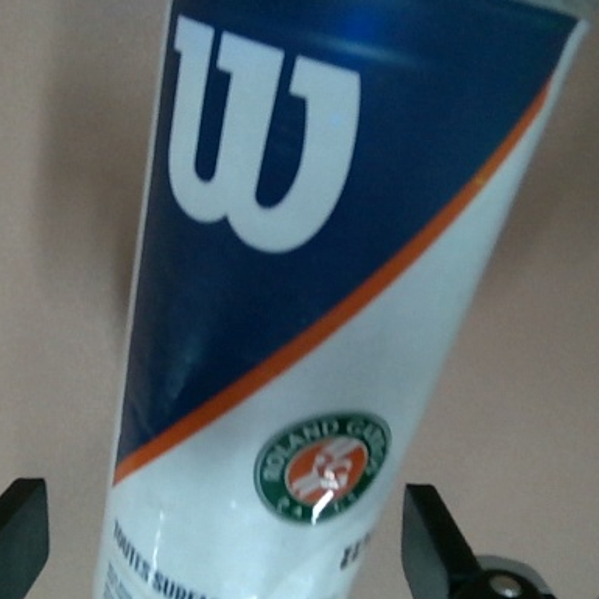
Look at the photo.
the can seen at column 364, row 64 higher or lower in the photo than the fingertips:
higher
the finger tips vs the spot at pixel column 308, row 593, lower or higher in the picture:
higher
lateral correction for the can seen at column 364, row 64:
right
